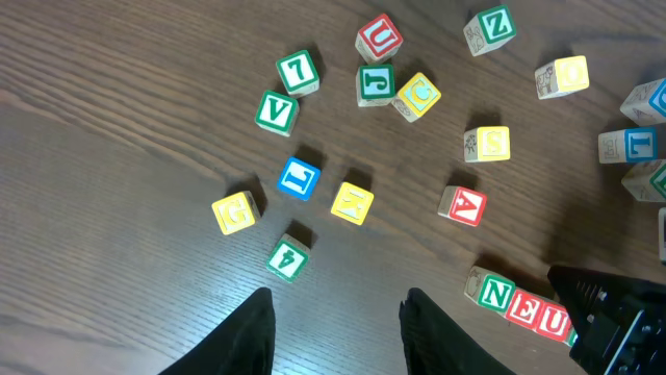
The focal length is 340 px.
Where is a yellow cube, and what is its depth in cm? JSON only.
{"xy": [352, 202], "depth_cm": 29.9}
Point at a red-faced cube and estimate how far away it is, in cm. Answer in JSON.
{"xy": [378, 38], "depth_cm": 29.7}
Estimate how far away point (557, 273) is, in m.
0.31
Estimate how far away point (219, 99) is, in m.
0.32
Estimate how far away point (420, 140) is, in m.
0.33
